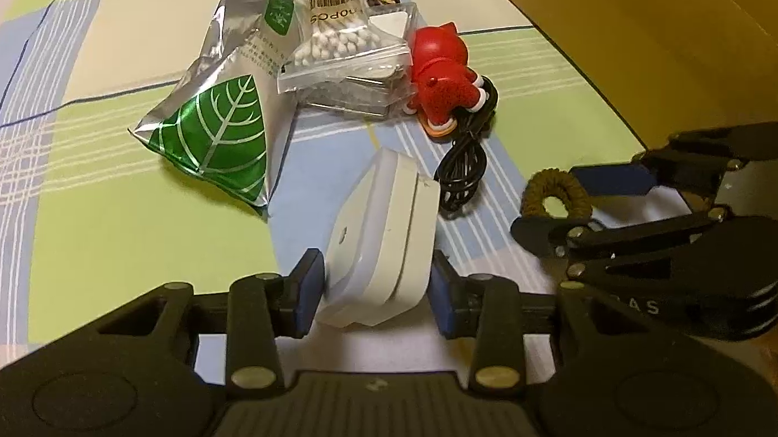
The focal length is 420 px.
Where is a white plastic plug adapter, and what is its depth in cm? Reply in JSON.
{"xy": [381, 246], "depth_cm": 13.0}
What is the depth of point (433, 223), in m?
0.144
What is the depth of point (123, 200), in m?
0.207
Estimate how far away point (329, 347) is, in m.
0.173
